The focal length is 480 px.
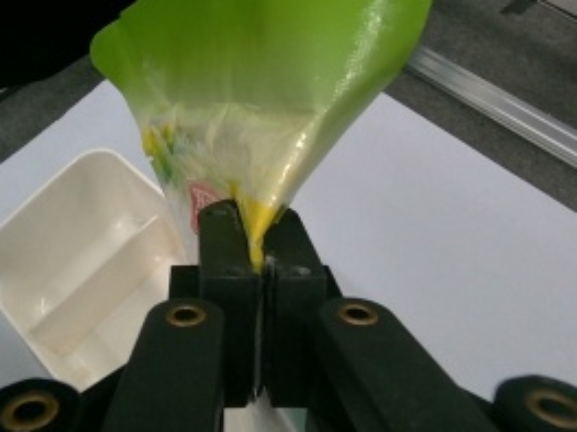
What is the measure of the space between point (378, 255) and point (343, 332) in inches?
13.18

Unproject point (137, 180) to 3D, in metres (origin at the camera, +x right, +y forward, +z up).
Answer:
(-0.120, 0.365, 0.028)

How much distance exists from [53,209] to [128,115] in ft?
0.550

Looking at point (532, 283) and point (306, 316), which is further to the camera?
point (532, 283)

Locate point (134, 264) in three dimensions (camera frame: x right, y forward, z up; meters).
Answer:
(-0.123, 0.369, -0.039)

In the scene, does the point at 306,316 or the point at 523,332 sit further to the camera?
the point at 523,332

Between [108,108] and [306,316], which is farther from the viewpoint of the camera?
[108,108]

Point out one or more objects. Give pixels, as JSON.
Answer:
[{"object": "bag", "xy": [268, 84]}]

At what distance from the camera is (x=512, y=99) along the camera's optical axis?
4.248ft

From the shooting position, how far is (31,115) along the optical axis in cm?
131.8

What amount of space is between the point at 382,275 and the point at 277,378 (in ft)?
1.043

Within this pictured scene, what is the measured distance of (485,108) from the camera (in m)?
1.288

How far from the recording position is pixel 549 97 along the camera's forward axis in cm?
129.9

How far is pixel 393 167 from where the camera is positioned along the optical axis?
437 millimetres

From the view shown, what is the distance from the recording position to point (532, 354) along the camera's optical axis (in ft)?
1.173

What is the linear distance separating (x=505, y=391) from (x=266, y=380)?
3.8 centimetres

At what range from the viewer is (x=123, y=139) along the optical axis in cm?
46.9

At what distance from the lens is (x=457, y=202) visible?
0.417m
